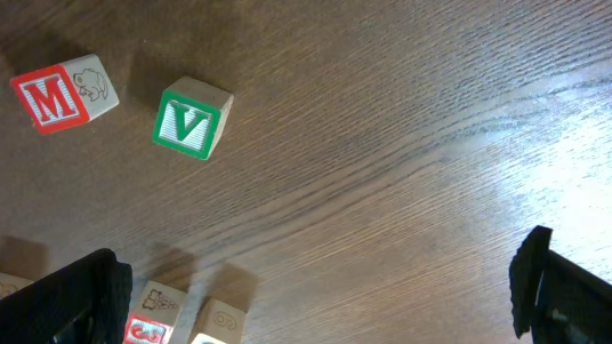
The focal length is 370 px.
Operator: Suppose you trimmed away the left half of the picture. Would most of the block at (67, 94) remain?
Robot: no
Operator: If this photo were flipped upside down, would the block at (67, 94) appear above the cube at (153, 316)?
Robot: no
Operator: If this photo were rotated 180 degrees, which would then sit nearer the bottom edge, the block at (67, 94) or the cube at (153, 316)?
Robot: the block
